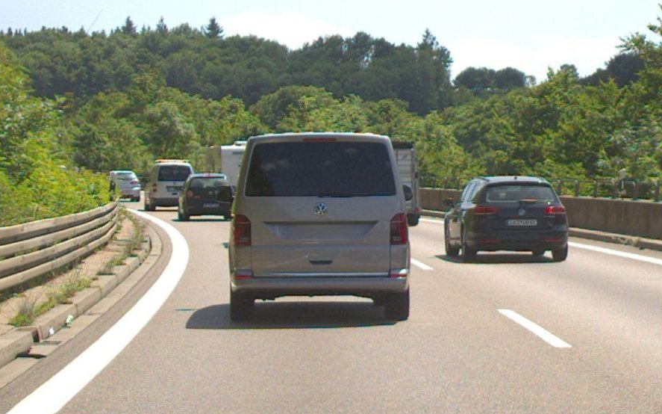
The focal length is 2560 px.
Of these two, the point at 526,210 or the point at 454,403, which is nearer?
the point at 454,403

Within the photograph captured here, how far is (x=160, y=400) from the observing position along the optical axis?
17.3 m

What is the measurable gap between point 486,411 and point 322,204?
8952 mm

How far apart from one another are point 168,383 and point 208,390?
62cm

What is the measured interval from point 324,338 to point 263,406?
21.8 ft

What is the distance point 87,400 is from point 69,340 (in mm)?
6202

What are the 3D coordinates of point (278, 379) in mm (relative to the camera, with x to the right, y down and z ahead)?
(-390, 1266, 18835)

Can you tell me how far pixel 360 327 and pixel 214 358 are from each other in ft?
14.4

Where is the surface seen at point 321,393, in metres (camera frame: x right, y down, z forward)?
(-0.07, 1.29, 17.88)

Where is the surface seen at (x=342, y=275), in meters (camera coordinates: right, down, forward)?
(0.11, 0.67, 25.15)

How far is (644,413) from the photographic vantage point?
1640cm

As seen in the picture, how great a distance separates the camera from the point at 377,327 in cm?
2534

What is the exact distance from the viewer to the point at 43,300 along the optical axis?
27624mm

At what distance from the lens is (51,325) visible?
23.7m

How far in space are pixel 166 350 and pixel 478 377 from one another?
156 inches

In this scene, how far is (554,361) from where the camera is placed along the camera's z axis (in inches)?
819

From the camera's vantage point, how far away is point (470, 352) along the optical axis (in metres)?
21.9

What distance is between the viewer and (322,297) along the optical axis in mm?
25636

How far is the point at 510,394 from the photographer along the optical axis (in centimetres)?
1767
